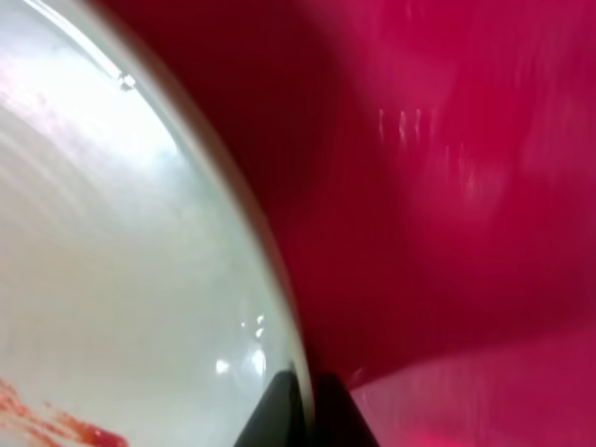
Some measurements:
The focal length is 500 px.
Weighing the tray at pixel (558, 168) against the plate at pixel (3, 245) for camera distance, the nearer is the tray.
Going straight from the plate at pixel (3, 245) to the spot at (512, 142) covers 10.4 centimetres.
By my estimate, the spot at (77, 205) is 10.0 centimetres from the camera.
The scene depth at the spot at (570, 277) is 8.2 centimetres.
The tray at pixel (558, 168) and the spot at (251, 60) sit about 5.1 centimetres from each other.
The scene depth at the spot at (512, 142) is 7.5 centimetres.
From the viewpoint of this photo, the spot at (251, 60) is 8.0 centimetres away.
